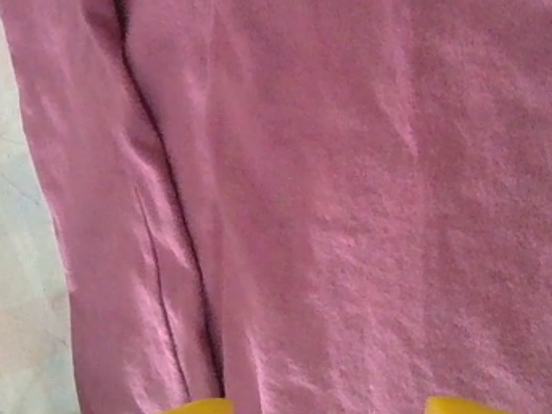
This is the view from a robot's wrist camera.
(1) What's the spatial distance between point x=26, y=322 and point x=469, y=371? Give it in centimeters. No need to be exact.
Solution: 27cm
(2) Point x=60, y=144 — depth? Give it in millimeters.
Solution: 250mm
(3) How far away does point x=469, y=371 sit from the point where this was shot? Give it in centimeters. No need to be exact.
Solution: 13cm
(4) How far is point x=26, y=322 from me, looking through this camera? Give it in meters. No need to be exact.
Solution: 0.34m
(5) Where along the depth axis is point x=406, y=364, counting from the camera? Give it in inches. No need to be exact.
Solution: 6in
